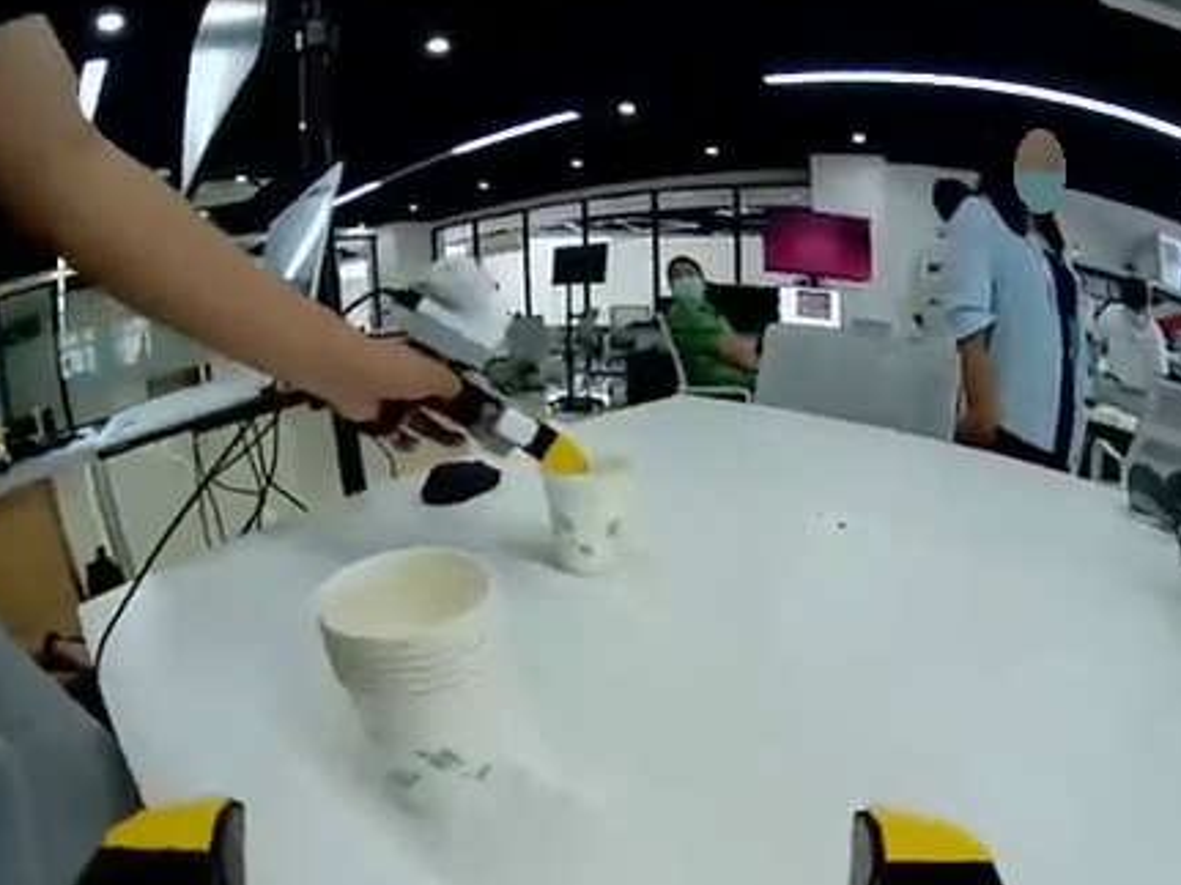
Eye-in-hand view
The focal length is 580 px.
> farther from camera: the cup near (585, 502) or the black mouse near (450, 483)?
black mouse
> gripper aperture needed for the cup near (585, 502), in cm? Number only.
6.1
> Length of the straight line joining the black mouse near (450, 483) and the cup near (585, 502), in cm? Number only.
25.0
